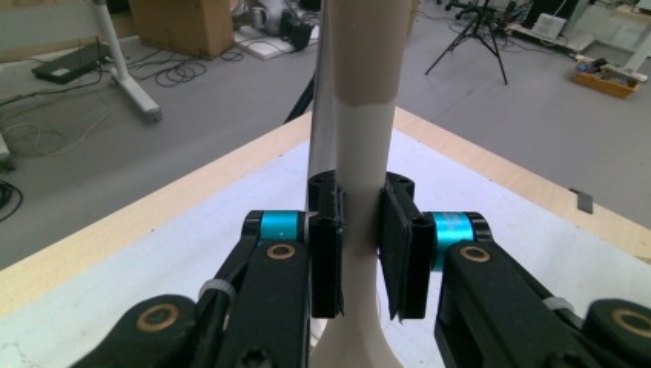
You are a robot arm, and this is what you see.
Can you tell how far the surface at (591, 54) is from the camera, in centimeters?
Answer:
281.4 centimeters
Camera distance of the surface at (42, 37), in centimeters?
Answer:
142.9 centimeters
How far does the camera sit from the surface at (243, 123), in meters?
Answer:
1.626 meters
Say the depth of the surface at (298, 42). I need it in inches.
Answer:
87.7 inches
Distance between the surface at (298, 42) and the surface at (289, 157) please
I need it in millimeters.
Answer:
1958 millimeters
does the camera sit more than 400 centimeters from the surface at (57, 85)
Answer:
no
